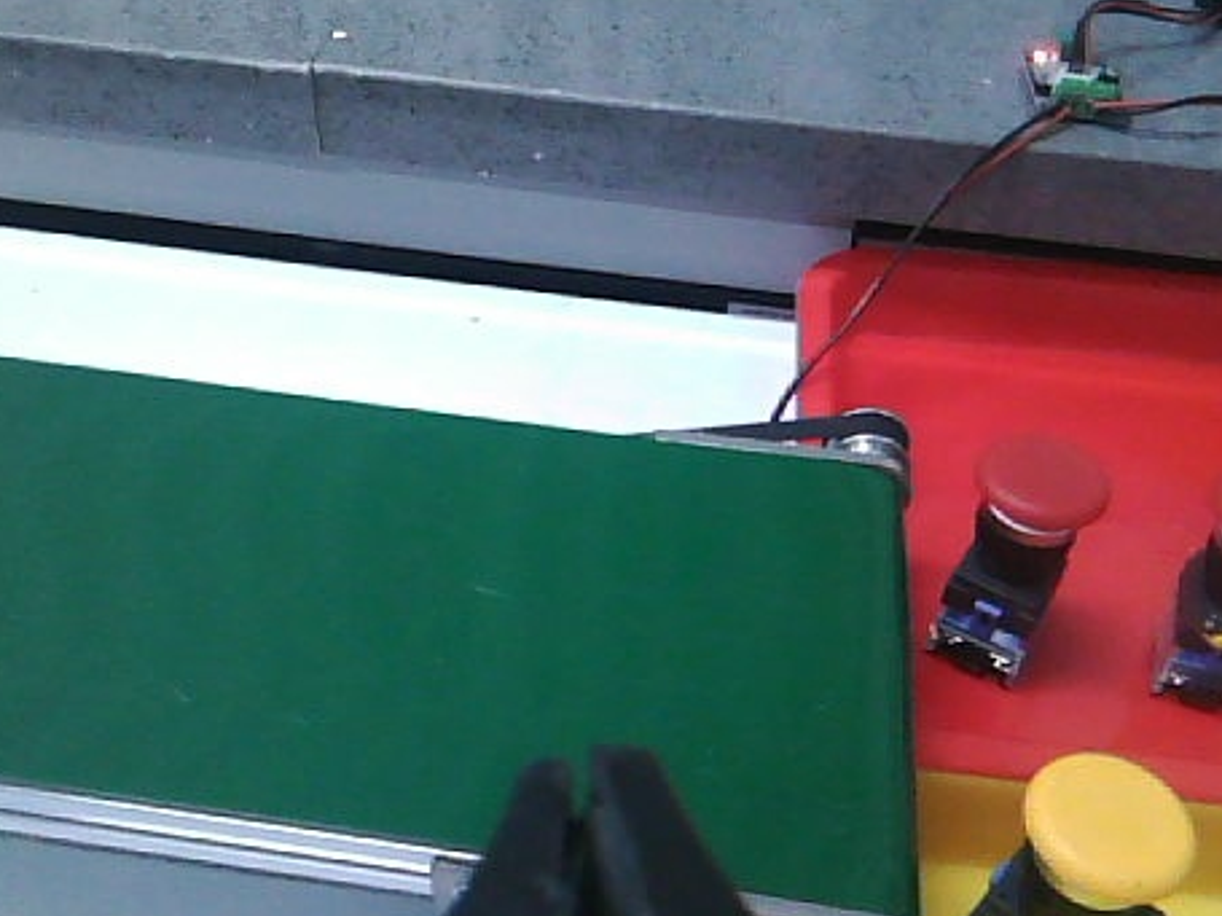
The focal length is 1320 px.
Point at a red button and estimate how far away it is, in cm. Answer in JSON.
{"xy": [1040, 482], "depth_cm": 38.3}
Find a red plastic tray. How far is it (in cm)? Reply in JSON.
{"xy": [1183, 374], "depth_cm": 53.8}
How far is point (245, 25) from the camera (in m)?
0.538
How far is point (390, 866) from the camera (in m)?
0.309
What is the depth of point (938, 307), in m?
0.543
